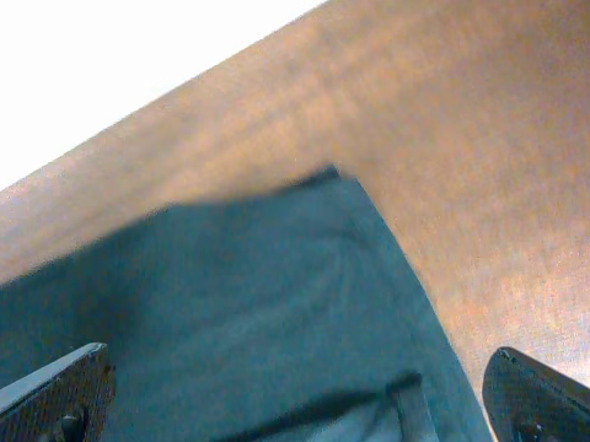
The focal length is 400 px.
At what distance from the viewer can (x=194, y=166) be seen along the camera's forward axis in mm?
412

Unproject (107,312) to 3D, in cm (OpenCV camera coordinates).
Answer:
(-18.9, 9.3, 40.4)

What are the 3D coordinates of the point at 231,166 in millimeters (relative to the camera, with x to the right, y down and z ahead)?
(-63, -54, 398)

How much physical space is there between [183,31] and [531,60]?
1.088 feet

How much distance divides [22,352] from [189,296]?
0.692ft

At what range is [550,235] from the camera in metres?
0.29

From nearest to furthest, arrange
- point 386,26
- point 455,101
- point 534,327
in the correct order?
point 534,327, point 455,101, point 386,26

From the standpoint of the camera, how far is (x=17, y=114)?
431 millimetres

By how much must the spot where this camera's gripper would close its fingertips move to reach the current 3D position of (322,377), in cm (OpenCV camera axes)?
(2.2, 9.2, 22.6)

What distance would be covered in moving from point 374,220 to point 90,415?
0.917 feet

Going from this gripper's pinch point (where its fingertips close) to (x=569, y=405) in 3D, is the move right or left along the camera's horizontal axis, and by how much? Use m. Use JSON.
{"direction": "right", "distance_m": 0.046}

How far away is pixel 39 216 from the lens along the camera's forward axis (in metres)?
0.47

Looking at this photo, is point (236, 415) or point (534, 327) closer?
point (534, 327)

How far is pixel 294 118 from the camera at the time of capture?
1.273ft

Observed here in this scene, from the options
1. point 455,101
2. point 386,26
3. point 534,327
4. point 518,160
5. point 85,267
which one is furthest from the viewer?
point 85,267

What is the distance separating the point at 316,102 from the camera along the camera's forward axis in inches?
15.14

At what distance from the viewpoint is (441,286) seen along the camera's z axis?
308 mm

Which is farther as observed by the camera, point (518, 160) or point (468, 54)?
point (468, 54)

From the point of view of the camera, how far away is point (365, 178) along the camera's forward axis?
0.35m

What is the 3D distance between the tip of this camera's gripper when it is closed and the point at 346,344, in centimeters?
23.9

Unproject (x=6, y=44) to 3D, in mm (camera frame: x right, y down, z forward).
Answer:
(-263, -161, 363)

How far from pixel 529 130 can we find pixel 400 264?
149 mm

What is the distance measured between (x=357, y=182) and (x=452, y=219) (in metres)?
0.09

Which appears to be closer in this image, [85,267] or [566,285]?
[566,285]

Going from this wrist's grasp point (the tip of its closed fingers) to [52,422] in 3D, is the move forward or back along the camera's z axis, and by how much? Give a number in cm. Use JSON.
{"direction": "back", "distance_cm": 2.1}

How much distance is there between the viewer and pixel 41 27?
35.9 centimetres

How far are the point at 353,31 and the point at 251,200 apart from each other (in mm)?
195
